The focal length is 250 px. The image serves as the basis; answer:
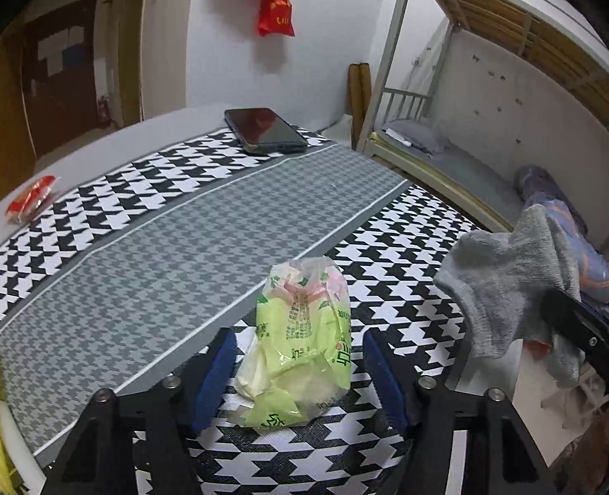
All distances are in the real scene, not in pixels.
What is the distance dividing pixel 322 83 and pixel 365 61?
0.594 m

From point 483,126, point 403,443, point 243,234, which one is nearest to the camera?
point 403,443

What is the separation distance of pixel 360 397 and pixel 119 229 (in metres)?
0.203

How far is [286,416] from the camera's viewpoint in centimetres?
8.5

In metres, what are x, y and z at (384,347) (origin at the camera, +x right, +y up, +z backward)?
(0.033, -0.040, -0.094)

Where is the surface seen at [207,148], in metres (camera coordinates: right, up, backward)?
(-0.112, 0.117, -0.266)

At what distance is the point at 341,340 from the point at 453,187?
1235 millimetres

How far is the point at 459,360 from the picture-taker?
13.0 cm

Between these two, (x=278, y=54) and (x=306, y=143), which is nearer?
(x=306, y=143)

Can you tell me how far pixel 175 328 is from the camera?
11.8 centimetres

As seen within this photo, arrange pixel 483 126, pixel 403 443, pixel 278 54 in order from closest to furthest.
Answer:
pixel 403 443, pixel 278 54, pixel 483 126

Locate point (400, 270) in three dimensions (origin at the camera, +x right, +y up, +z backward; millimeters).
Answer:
(70, -16, -176)

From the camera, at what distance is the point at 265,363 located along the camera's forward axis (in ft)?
0.309

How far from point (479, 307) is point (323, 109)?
2007mm

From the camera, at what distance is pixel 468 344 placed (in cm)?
13.9

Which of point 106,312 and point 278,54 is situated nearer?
point 106,312

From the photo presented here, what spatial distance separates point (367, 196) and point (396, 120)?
1413 mm

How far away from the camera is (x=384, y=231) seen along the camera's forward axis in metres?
0.205

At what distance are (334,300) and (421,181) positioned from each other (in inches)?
47.67

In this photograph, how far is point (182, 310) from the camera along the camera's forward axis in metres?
0.127

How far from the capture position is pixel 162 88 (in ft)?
3.550

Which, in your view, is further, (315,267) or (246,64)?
(246,64)

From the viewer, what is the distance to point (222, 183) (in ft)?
0.712
